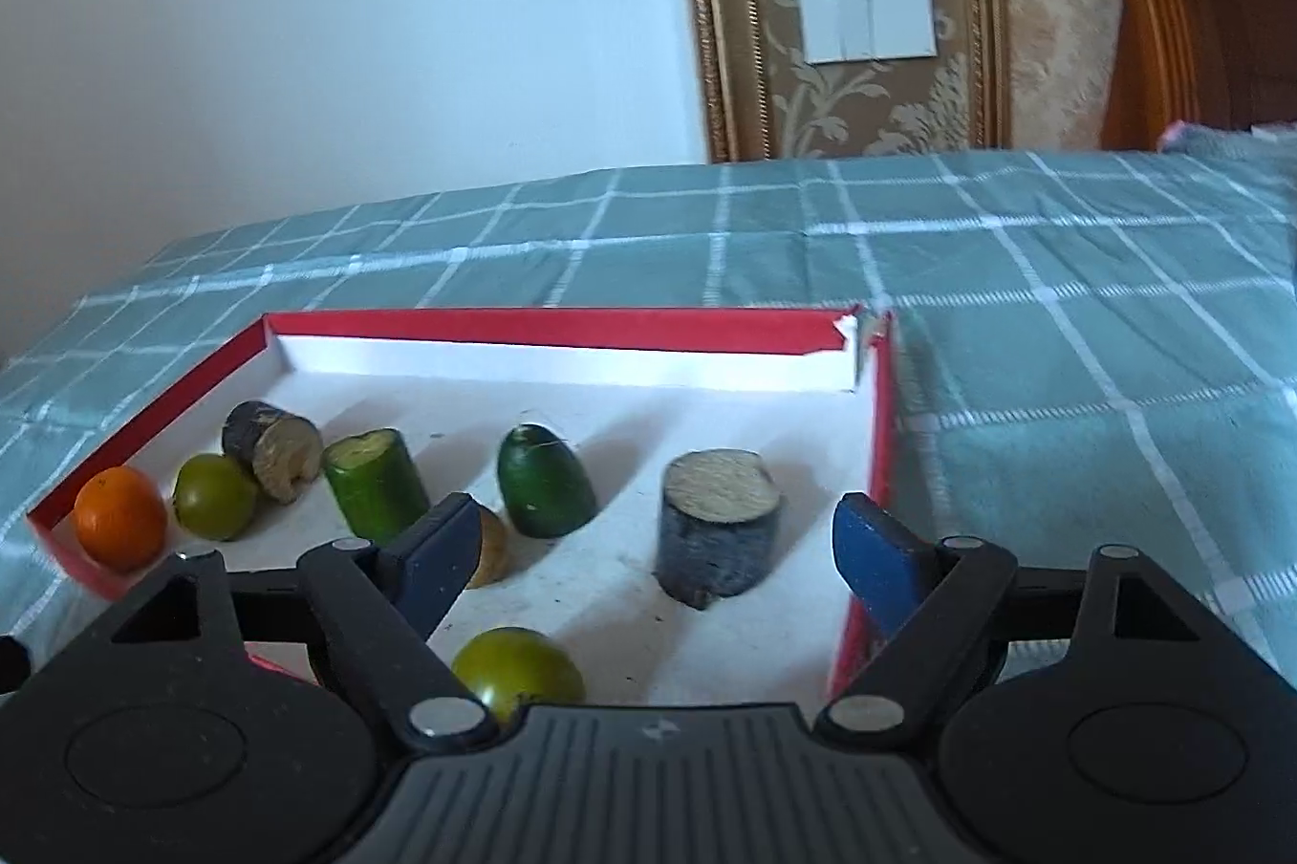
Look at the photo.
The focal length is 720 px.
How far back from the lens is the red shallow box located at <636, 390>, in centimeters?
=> 29.8 cm
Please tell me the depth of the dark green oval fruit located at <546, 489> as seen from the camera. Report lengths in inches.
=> 8.6 in
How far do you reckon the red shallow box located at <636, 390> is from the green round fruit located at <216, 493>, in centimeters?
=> 17.5 cm
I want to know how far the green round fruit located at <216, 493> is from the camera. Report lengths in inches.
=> 8.9 in
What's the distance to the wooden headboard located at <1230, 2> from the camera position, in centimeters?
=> 74.9 cm
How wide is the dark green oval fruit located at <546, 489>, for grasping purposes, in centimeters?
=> 2.7 cm
